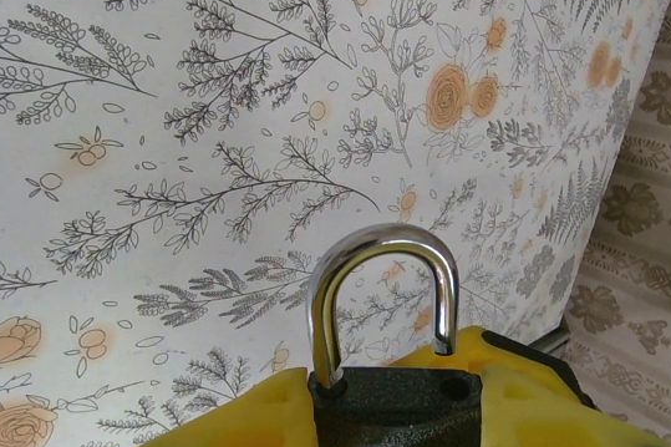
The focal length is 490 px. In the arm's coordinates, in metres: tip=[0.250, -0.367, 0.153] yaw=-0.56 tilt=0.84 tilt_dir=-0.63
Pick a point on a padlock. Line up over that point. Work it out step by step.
Padlock: at (397, 428)
Going straight down, the gripper lands at: (119, 200)
Error right in the picture ~ -0.010 m (measured in the arm's xy plane; from this camera angle, the point appears right of the landing spot)
Error up in the picture ~ 0.007 m (measured in the arm's xy plane; from this camera angle, the point appears below the landing spot)
Picture right, in the arm's axes = (cos(yaw), sin(yaw)) = (cos(-0.56), sin(-0.56)) = (0.847, -0.531)
Picture up, in the arm's axes = (-sin(yaw), cos(yaw)) = (0.531, 0.847)
Move = error right * picture right + error up * picture up = -0.010 * (0.847, -0.531) + 0.007 * (0.531, 0.847) = (-0.005, 0.011) m
Target = tip + move = (0.250, -0.367) + (-0.005, 0.011) = (0.245, -0.356) m
Length of the move = sqrt((-0.005)**2 + 0.011**2) = 0.012 m
Lined up before the move (within 0.02 m)? 0.012 < 0.02, so yes
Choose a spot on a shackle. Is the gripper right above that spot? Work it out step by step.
Shackle: at (379, 239)
Going straight down, the gripper lands at: (119, 200)
Error right in the picture ~ -0.003 m
Error up in the picture ~ 0.037 m (measured in the arm's xy plane; from this camera angle, the point appears below the landing spot)
Picture right, in the arm's axes = (cos(yaw), sin(yaw)) = (cos(-0.56), sin(-0.56)) = (0.847, -0.531)
Picture up, in the arm's axes = (-sin(yaw), cos(yaw)) = (0.531, 0.847)
Move = error right * picture right + error up * picture up = -0.003 * (0.847, -0.531) + 0.037 * (0.531, 0.847) = (0.017, 0.033) m
Target = tip + move = (0.250, -0.367) + (0.017, 0.033) = (0.267, -0.334) m
Length of the move = sqrt(0.017**2 + 0.033**2) = 0.037 m
Lined up (within 0.02 m)? 0.037 >= 0.02, so no
